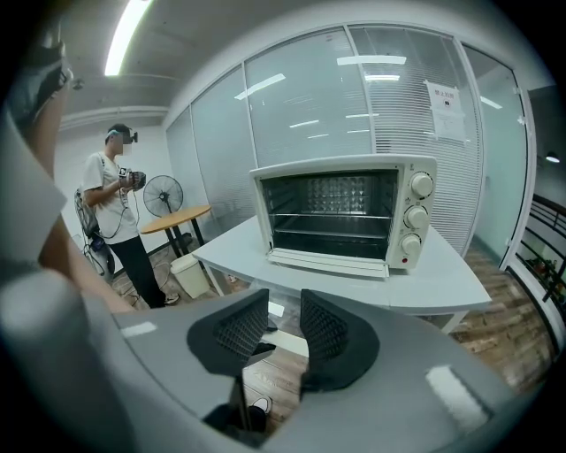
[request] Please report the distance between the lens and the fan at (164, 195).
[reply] 207.5 centimeters
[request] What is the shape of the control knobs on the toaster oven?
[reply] Round
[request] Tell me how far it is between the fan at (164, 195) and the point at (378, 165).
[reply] 318.3 centimeters
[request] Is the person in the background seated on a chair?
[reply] No, the person is standing.
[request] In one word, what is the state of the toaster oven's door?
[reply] Open
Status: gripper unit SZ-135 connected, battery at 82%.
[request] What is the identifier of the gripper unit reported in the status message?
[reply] The gripper unit's identifier is SZ-135.
